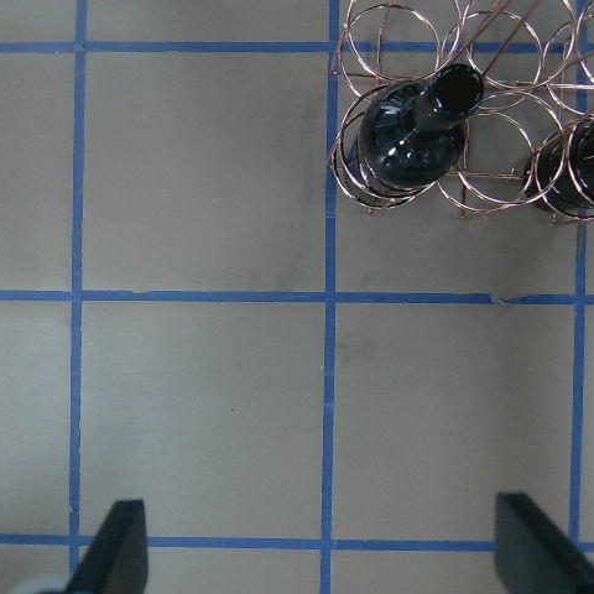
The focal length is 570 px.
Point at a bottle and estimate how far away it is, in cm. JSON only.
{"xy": [410, 141], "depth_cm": 36.0}
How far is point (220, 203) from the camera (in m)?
0.548
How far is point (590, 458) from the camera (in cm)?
54.7
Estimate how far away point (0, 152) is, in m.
0.549
